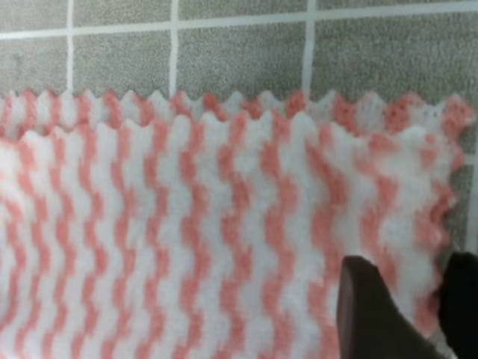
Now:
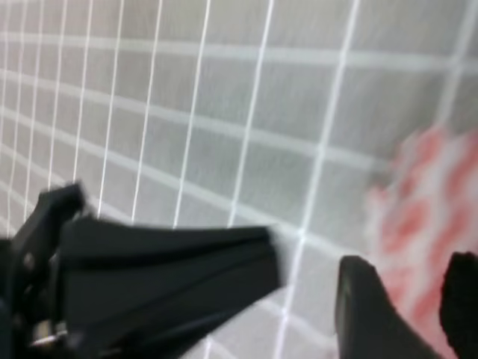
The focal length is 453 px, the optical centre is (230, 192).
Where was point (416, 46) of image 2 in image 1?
out of view
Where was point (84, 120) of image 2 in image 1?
out of view
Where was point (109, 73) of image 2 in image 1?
out of view
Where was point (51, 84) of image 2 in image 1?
out of view
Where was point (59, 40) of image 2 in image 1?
out of view
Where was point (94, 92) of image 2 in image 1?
out of view
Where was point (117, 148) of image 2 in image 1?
out of view
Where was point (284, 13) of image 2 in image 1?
out of view
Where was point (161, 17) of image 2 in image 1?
out of view
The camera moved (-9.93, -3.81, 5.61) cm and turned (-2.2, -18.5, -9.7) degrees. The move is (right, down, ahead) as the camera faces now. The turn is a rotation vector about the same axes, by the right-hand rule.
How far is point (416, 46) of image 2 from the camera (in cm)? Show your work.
Same point in image 1: out of view, so can't triangulate
Depth by eye: about 16.6 cm
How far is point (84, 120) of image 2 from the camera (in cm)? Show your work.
Same point in image 1: out of view, so can't triangulate
Depth by eye: about 34.9 cm
